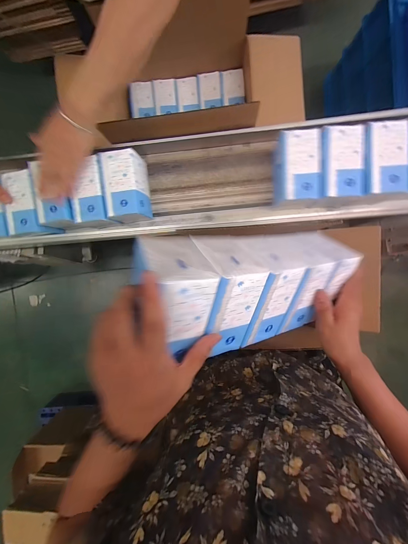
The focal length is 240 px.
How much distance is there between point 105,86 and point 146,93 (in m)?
0.352

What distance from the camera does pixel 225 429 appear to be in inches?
9.94

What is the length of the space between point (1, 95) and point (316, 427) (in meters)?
1.961

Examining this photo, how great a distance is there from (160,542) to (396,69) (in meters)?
1.287

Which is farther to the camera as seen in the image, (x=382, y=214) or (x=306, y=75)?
(x=306, y=75)

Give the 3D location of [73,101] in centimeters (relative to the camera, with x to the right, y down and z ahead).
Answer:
(-20.1, -26.2, 36.9)

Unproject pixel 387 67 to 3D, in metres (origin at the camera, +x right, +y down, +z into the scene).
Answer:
(0.652, -0.726, 0.852)

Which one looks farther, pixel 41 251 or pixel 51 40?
pixel 51 40

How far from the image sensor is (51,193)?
0.444 m

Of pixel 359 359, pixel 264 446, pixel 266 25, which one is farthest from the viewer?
pixel 266 25

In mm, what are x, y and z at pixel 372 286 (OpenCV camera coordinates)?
(371, 32, 527)

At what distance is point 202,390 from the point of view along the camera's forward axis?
1.196 ft

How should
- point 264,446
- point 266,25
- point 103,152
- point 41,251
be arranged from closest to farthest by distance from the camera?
point 264,446
point 103,152
point 41,251
point 266,25

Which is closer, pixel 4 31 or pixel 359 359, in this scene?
pixel 359 359

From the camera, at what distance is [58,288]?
1.467 m

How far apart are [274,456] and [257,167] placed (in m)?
0.480

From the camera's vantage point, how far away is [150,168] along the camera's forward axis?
51.8cm

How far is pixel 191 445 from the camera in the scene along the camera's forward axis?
0.248 m

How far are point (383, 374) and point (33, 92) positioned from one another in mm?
2672

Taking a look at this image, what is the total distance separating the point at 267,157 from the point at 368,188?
0.648ft

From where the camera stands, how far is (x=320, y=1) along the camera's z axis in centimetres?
116.1

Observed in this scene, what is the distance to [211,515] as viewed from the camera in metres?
0.191

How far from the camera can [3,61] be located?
1.251m
